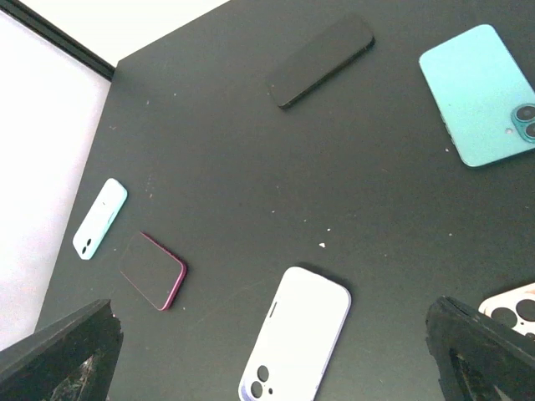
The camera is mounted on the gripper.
Does nudging the black phone @ (346,39) toward the left edge of the picture mean closing in on the pink phone @ (156,273) sideways? Answer in JSON. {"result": "yes"}
Taking x as the pixel column, increasing rightward, which object would argmax over x return: the pink phone @ (156,273) or the black phone @ (346,39)? Answer in JSON. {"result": "the black phone"}
Should the photographer's focus distance for the pink phone @ (156,273) be set farther or nearer compared with that for the teal phone @ (483,95)? Answer in JSON. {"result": "farther"}
In a re-render with exponential distance fog, which would show stronger contrast, the pink phone @ (156,273) or the teal phone @ (483,95)? Answer in JSON. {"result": "the teal phone"}
